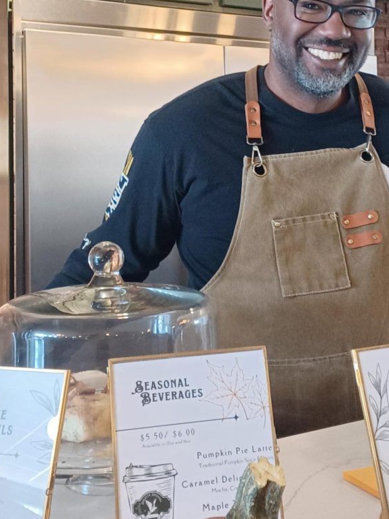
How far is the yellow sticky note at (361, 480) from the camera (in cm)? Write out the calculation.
Edge pixels: (344, 479), (376, 480)
Actual size: about 3.9 cm
Size in the image = sqrt((376 - 344)^2 + (480 - 479)^2) = 32 px
Focal length: about 760 px
Distance from the camera = focal length * actual size / size in the image = 760 * 3.9 / 32 = 92.6 cm
